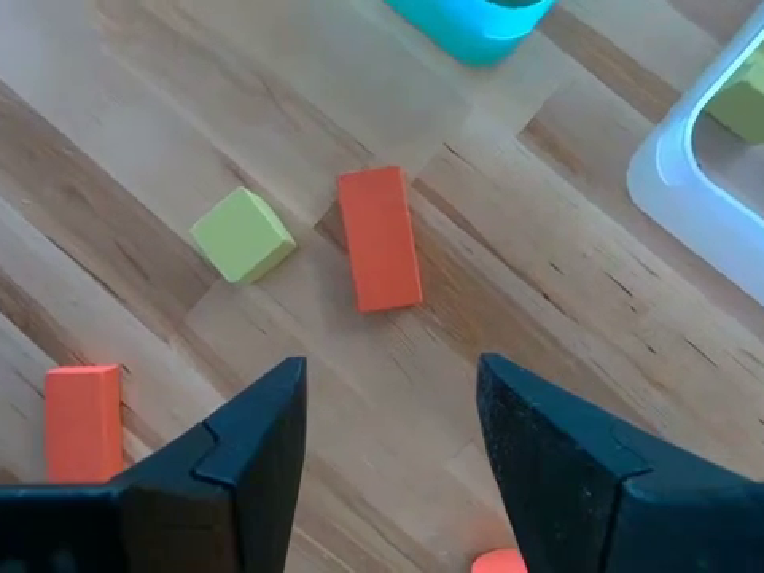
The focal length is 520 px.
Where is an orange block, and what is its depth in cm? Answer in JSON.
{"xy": [373, 190], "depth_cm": 22.5}
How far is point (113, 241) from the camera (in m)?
0.250
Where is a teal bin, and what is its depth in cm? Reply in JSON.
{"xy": [478, 29], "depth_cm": 18.5}
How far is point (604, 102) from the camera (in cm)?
23.1
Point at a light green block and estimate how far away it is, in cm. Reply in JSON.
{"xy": [241, 236], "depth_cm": 21.4}
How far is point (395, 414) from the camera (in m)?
0.239
